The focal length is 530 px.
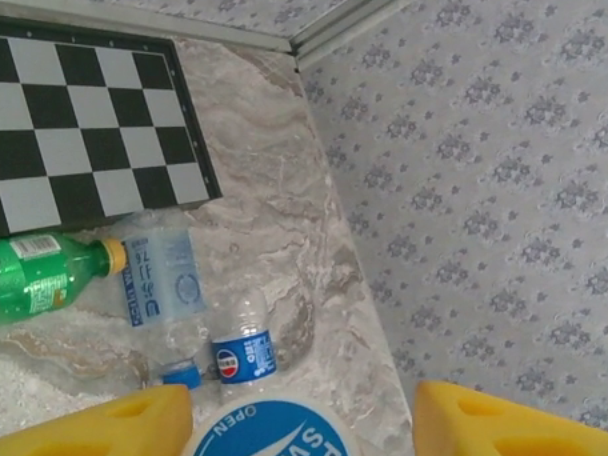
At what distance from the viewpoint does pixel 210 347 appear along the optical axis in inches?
20.96

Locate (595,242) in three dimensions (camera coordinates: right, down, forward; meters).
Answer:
(0.366, 0.017, 0.662)

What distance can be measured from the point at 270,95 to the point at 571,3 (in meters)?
0.396

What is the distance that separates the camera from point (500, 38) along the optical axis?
68.7 centimetres

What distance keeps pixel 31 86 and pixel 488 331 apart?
65.3 cm

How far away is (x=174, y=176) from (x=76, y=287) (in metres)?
0.154

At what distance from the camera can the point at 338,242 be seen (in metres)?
0.753

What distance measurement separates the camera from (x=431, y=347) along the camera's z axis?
819mm

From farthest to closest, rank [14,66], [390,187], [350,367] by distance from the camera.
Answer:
[390,187] > [350,367] > [14,66]

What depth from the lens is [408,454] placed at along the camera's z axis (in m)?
0.741

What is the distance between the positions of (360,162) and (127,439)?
79.1 cm

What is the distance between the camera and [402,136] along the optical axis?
31.22 inches

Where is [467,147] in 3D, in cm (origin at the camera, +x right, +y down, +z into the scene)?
(23.0, -11.4, 73.8)

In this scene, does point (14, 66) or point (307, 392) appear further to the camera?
point (307, 392)

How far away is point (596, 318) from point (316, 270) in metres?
0.363

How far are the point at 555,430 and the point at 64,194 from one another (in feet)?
1.362

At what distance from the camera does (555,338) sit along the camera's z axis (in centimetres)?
70.8

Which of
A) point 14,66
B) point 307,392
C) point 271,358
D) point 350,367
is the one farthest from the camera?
point 350,367

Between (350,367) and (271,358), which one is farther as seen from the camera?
(350,367)

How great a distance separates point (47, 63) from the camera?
43.3cm

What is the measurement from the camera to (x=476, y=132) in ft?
2.383

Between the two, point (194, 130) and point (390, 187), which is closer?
point (194, 130)

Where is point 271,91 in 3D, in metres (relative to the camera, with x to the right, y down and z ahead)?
(-0.046, -0.193, 0.733)
